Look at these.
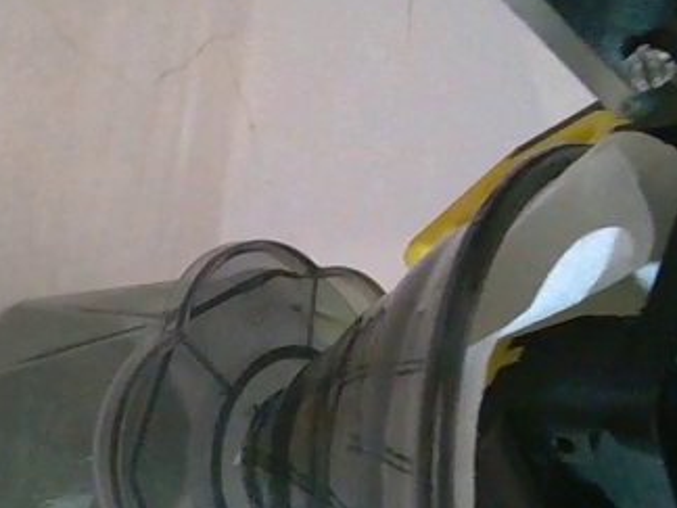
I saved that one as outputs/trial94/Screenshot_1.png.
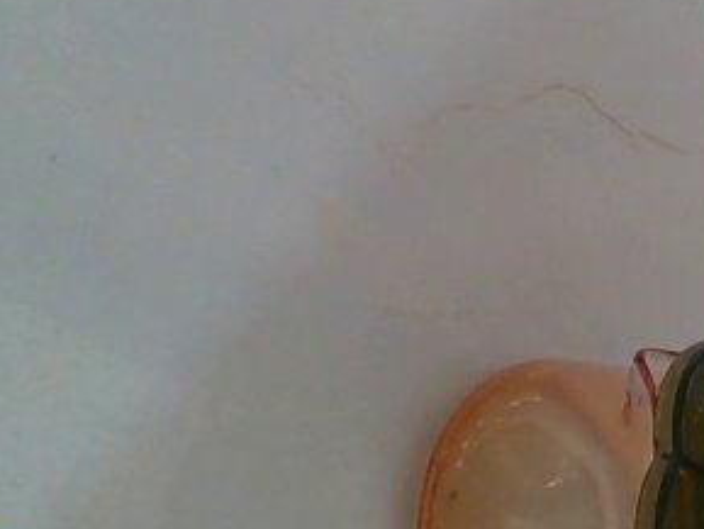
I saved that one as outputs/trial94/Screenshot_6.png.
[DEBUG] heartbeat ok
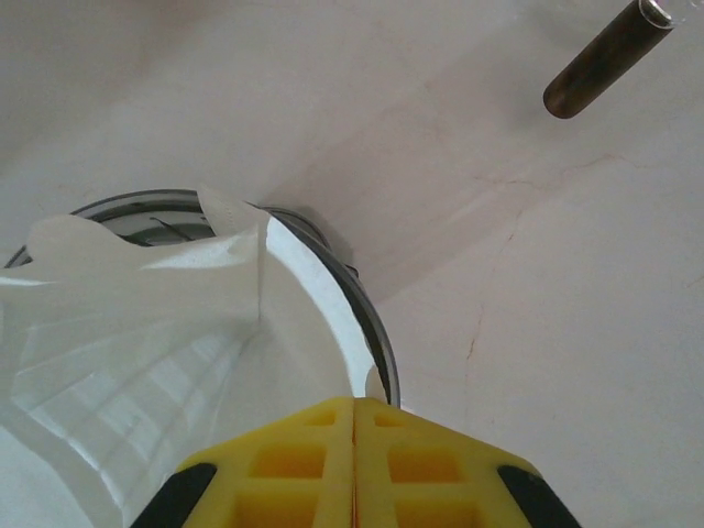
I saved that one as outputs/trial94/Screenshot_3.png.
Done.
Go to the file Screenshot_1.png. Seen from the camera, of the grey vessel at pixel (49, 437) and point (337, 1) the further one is point (337, 1).
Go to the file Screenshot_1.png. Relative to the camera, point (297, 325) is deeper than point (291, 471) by 4.1 centimetres.
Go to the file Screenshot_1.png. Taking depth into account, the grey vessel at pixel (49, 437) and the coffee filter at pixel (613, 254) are 11.7 centimetres apart.
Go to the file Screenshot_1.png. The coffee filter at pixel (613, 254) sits 13.0 centimetres from the camera.
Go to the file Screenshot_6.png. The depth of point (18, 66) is 24.2 centimetres.
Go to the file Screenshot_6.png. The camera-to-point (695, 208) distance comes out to 37.0 centimetres.
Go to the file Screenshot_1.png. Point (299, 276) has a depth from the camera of 18.4 centimetres.
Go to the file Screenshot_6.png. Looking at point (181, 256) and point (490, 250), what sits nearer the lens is point (181, 256).
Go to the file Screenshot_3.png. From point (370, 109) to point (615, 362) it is 23.1 centimetres.
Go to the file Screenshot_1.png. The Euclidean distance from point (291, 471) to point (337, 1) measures 28.1 centimetres.
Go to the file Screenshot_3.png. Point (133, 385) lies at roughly 11.7 centimetres from the camera.
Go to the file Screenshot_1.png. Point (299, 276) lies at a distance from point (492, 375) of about 6.7 centimetres.
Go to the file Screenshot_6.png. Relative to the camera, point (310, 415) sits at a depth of 26.2 centimetres.
